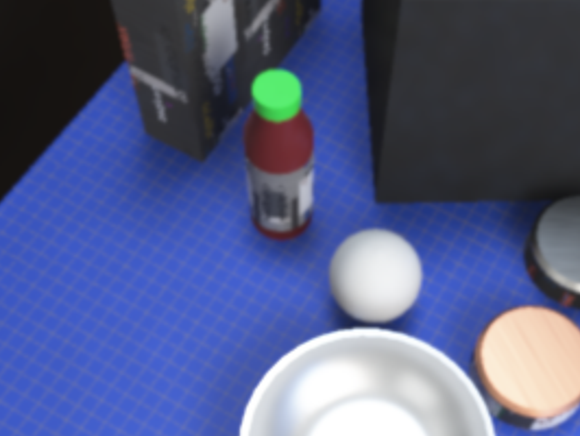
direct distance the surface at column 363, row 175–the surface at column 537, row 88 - 0.178 m
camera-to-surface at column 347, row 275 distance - 0.636 m
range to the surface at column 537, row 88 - 0.613 m
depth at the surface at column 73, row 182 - 0.745 m
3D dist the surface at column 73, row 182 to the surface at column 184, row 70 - 0.148 m
